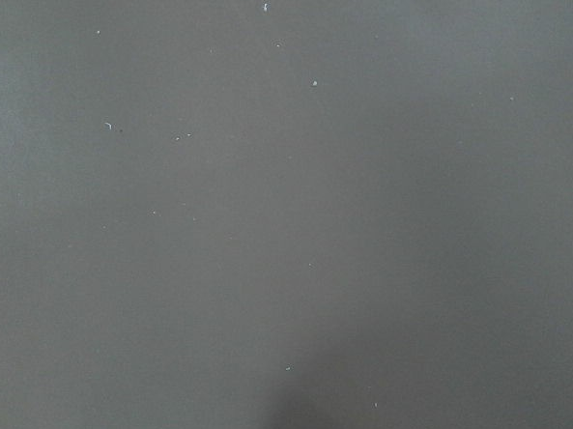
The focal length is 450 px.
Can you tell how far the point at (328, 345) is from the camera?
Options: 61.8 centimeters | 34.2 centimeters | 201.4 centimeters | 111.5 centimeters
34.2 centimeters
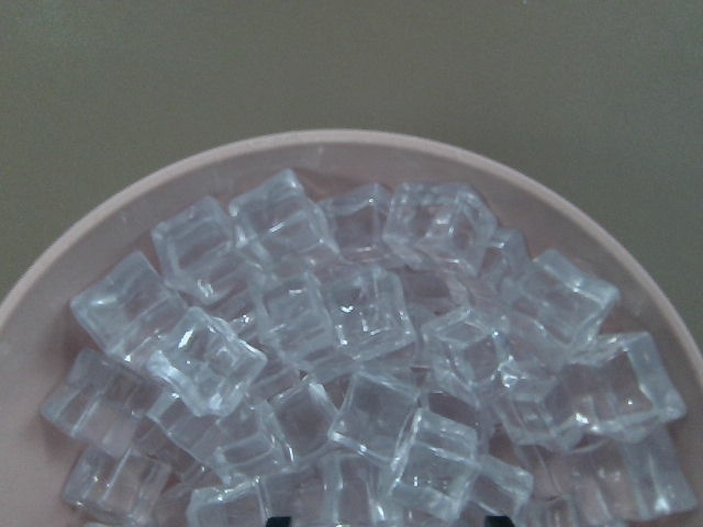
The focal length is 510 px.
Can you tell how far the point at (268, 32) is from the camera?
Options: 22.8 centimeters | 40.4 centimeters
22.8 centimeters
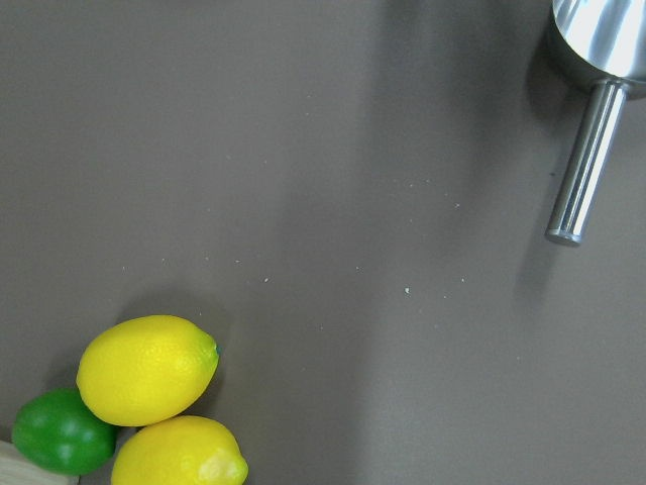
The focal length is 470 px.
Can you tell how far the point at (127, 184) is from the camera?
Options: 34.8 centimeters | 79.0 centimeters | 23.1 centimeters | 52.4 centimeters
34.8 centimeters
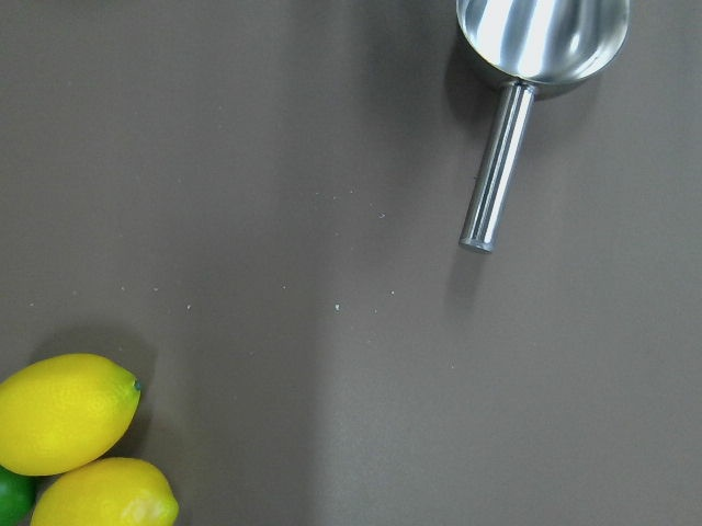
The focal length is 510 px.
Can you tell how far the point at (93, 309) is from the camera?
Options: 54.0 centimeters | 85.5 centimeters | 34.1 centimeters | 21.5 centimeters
34.1 centimeters
